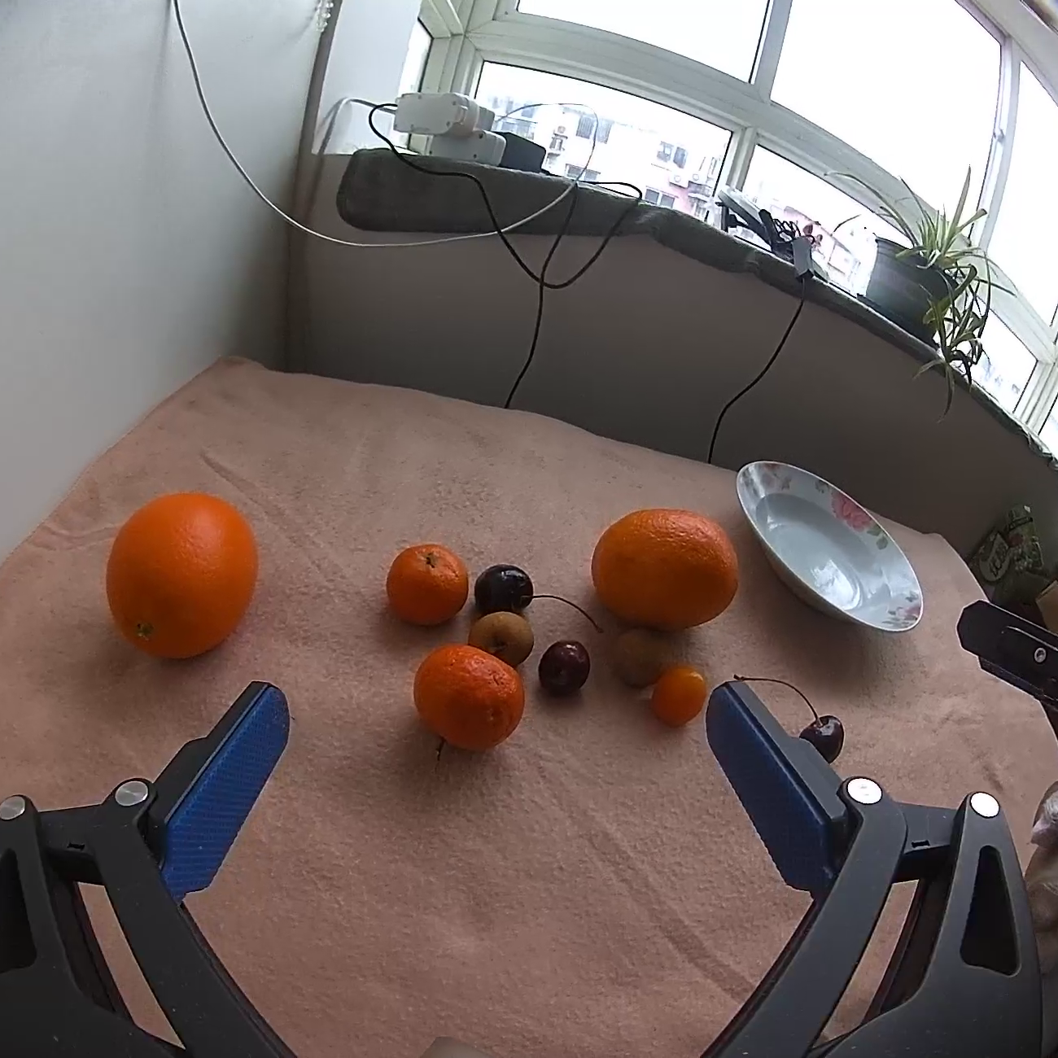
Q1. With 12 o'clock as straight ahead, which is closer to the direction of the floral plate at (822, 541) for a viewer at the camera looking where it looks: 9 o'clock or 3 o'clock?
A1. 3 o'clock.

Q2. Which side of the small orange fruit at (469, 696), right or left, should a spoon go if it must sit between the small orange fruit at (469, 696) and the large orange at (184, 560) in the picture?
A2. Left.

Q3. If the arms must not cross, with one working from the image's left and the other from its right, which object goes to the right arm, the large orange at (184, 560) or the small orange fruit at (469, 696)?
A3. The small orange fruit.

Q4. Hit the floral plate at (822, 541) sideways toward the nearest side edge of the frame. Which way is that, left or right?
A4. Right.

